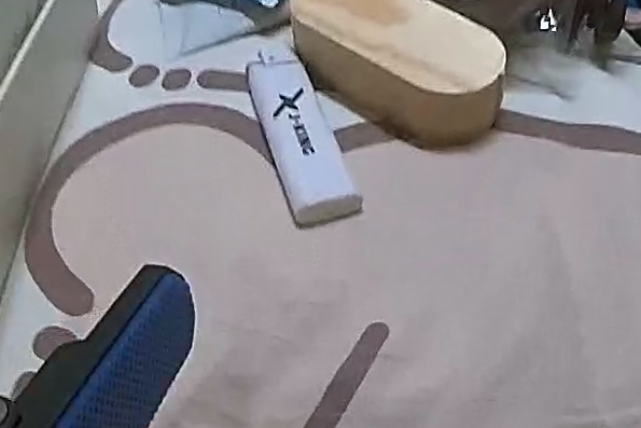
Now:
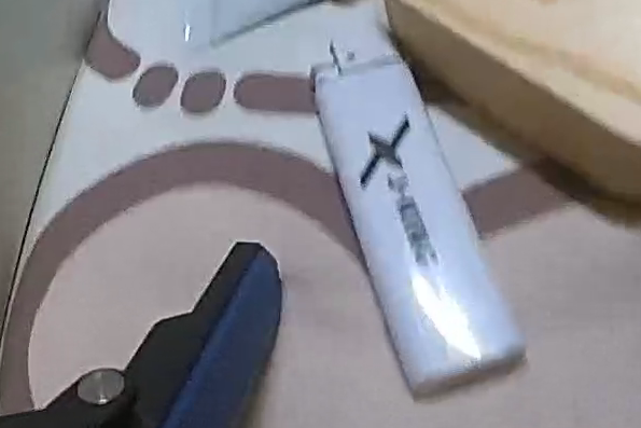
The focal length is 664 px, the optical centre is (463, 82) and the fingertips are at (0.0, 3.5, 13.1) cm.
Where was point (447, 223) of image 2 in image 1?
[322, 139]
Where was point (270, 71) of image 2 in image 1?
[220, 69]
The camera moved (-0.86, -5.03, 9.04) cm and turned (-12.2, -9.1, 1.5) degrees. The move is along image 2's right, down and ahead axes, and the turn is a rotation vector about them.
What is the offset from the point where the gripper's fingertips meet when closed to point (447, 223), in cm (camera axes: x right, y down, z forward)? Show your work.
In image 1: (322, 139)
Lens distortion: small
With the camera's turn undone = (322, 139) rotated by (12.2, 9.1, -1.5) degrees = (429, -1)
Shift in y = -1 − 223 = -224 px
Pixels from centre = -1 − 82 = -83 px
Depth = (focal length × move down − pixels from centre × move ahead) ÷ shift = (664 × (-5.03) − (-83) × 9.04) ÷ (-224) = (-3339.92 − (-750.32)) ÷ (-224) = -2589.6 ÷ (-224) = 11.6 cm
Right of the camera = (x − centre x) × depth ÷ focal length = (447 − 463) × 11.6 ÷ 664 = -0.3 cm
Down from the camera = (y − centre y) × depth ÷ focal length = (223 − 82) × 11.6 ÷ 664 = 2.5 cm
Offset = (right, down, depth) − fingertips = (-0.3, 2.5, 11.6) − (0.0, 3.5, 13.1) = (-0.3, -1.0, -1.5) cm
Would closing now pinch that exact spot? maybe
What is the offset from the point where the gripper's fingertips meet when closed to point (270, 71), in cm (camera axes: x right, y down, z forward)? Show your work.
In image 1: (220, 69)
Lens distortion: small
With the camera's turn undone = (220, 69) rotated by (12.2, 9.1, -1.5) degrees = (328, -67)
Shift in y = -67 − 71 = -138 px
Pixels from centre = -67 − 82 = -149 px
Depth = (focal length × move down − pixels from centre × move ahead) ÷ shift = (664 × (-5.03) − (-149) × 9.04) ÷ (-138) = (-3339.92 − (-1346.96)) ÷ (-138) = -1992.96 ÷ (-138) = 14.4 cm
Right of the camera = (x − centre x) × depth ÷ focal length = (270 − 463) × 14.4 ÷ 664 = -4.2 cm
Down from the camera = (y − centre y) × depth ÷ focal length = (71 − 82) × 14.4 ÷ 664 = -0.2 cm
Offset = (right, down, depth) − fingertips = (-4.2, -0.2, 14.4) − (0.0, 3.5, 13.1) = (-4.2, -3.7, 1.3) cm
Would closing now pinch that exact spot? no
